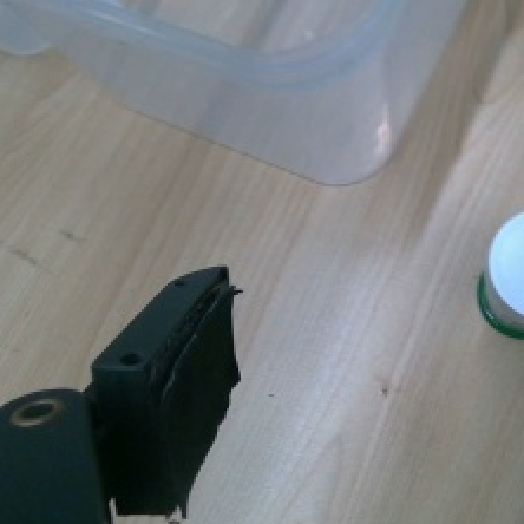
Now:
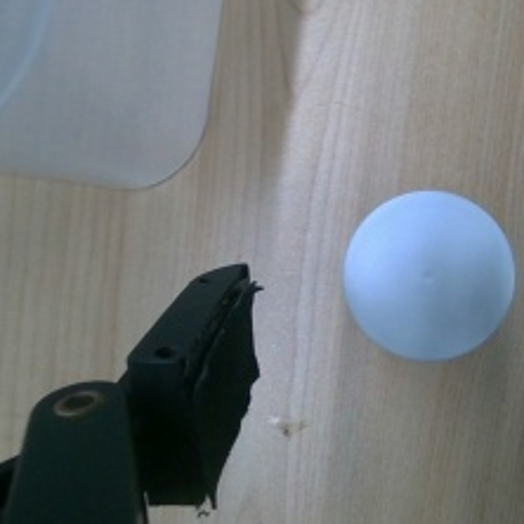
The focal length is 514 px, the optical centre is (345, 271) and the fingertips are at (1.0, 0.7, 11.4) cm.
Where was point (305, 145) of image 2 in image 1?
[461, 184]
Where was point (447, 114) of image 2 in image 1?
out of view
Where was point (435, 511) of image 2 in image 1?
[489, 492]
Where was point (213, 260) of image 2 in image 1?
[368, 249]
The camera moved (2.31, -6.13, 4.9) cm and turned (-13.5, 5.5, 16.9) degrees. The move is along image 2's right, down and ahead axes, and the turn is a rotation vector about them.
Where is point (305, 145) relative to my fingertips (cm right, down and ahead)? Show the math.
Match in image 1: (461, 184)
Lens distortion: small
Corrected for the turn = (461, 184) rotated by (13.5, -5.5, -16.9) degrees = (367, 30)
Disparity in y = 30 − 145 = -115 px
Pixels from centre = 30 − 271 = -241 px
Depth = (focal length × move down − pixels from centre × move ahead) ÷ disparity = (514 × (-6.13) − (-241) × 4.9) ÷ (-115) = (-3150.82 − (-1180.9)) ÷ (-115) = -1969.92 ÷ (-115) = 17.1 cm
Right of the camera = (x − centre x) × depth ÷ focal length = (305 − 345) × 17.1 ÷ 514 = -1.3 cm
Down from the camera = (y − centre y) × depth ÷ focal length = (145 − 271) × 17.1 ÷ 514 = -4.2 cm
Offset = (right, down, depth) − fingertips = (-1.3, -4.2, 17.1) − (1.0, 0.7, 11.4) = (-2.3, -4.9, 5.7) cm
Is that point where the fingertips would close? no
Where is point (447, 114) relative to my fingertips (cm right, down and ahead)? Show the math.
Match in image 1: out of view, so can't triangulate
Depth ≈ 17.0 cm
Right of the camera = (x − centre x) × depth ÷ focal length = (447 − 345) × 17.0 ÷ 514 = 3.4 cm
Down from the camera = (y − centre y) × depth ÷ focal length = (114 − 271) × 17.0 ÷ 514 = -5.2 cm
Offset = (right, down, depth) − fingertips = (3.4, -5.2, 17.0) − (1.0, 0.7, 11.4) = (2.4, -5.9, 5.6) cm
Is that point where the fingertips would close? no
